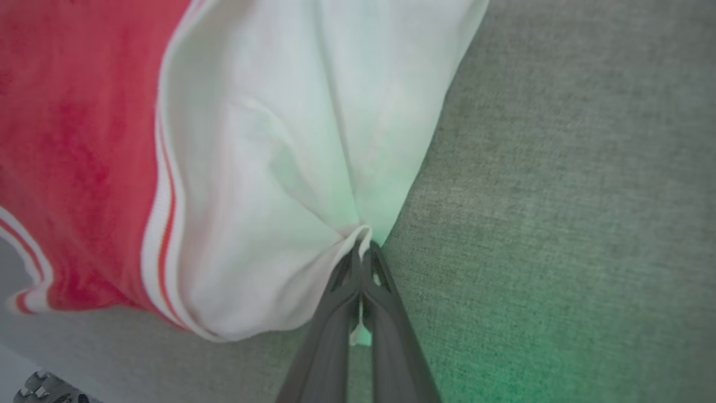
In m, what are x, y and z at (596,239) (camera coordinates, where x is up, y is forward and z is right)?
(-0.010, 0.072, 0.063)

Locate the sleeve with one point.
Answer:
(291,140)

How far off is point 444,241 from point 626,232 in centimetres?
4.6

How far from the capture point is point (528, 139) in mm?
75

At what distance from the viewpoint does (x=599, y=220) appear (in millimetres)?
71

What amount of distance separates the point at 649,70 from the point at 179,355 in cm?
17.9

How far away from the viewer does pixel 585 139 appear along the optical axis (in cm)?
7.2

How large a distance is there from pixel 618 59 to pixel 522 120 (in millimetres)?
29

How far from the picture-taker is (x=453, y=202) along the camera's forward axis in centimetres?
8.1

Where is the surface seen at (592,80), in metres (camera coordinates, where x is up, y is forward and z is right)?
(0.032, 0.072, 0.063)

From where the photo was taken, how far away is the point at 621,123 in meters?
0.070

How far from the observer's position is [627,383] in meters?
0.070

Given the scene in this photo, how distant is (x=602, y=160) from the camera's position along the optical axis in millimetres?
71

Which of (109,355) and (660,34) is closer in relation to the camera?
(660,34)

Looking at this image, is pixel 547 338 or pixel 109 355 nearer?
pixel 547 338

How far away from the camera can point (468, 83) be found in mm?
80
